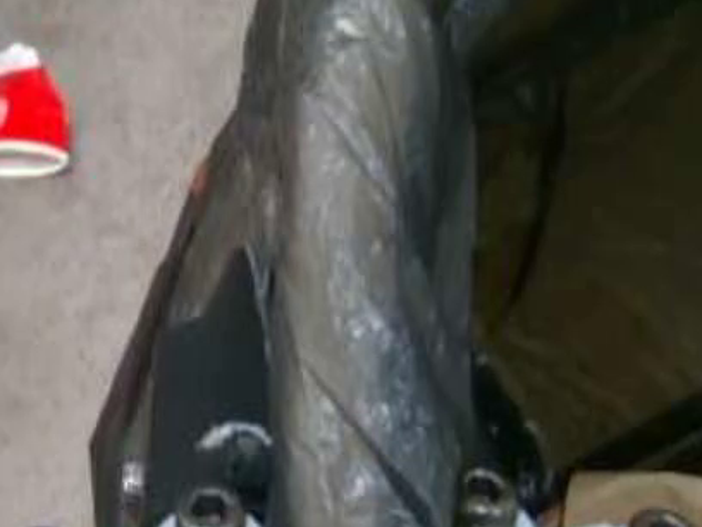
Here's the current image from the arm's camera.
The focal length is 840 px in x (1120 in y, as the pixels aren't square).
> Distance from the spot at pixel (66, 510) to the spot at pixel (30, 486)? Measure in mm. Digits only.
30
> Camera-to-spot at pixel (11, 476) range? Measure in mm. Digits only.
539
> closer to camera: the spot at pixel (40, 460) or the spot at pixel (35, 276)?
spot at pixel (40, 460)
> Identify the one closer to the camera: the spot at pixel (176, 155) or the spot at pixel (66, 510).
spot at pixel (66, 510)
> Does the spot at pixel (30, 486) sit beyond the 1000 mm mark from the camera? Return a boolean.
False
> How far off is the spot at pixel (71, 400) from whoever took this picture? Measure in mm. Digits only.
583
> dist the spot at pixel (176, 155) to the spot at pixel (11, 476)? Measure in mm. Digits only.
302
